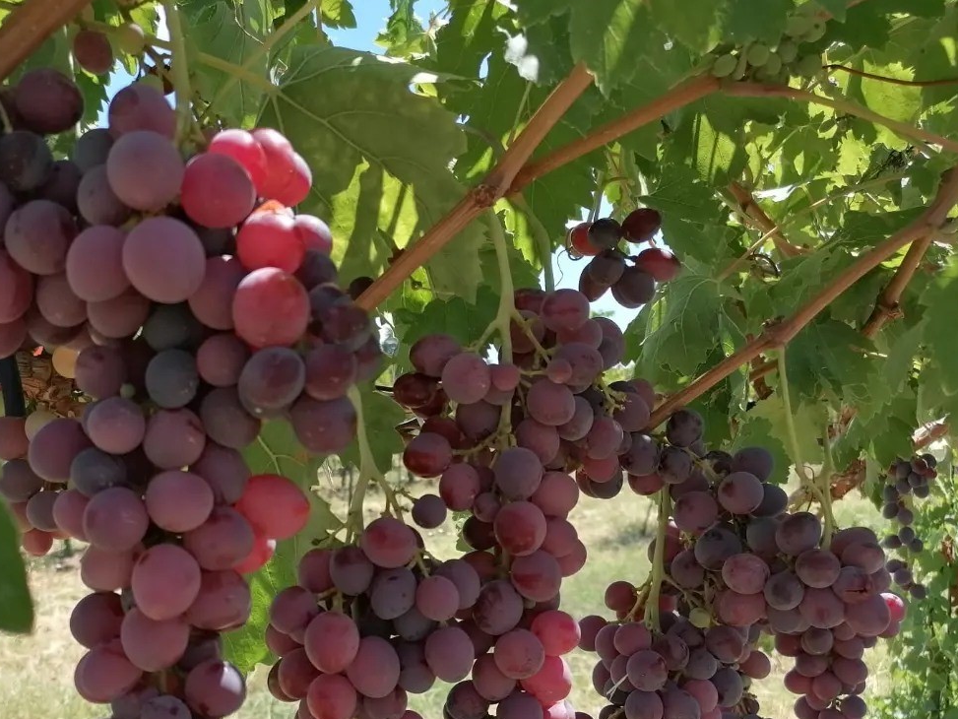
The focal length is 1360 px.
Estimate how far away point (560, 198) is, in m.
0.792
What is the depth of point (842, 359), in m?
0.843
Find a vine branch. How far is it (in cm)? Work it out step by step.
Location: (482, 190)
Edge pixels: (368, 306), (593, 74)
Size in pixels = sqrt((593 - 368)^2 + (306 - 74)^2) = 323 px
True size ≈ 13.9 cm
Distance from the camera = focal length * true size / size in pixels = 1360 * 13.9 / 323 = 58.5 cm
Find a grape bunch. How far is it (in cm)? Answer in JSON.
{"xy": [183, 506], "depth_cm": 42.5}
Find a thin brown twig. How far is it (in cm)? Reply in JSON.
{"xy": [867, 116], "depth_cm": 64.1}
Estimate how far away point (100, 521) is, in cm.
42.6
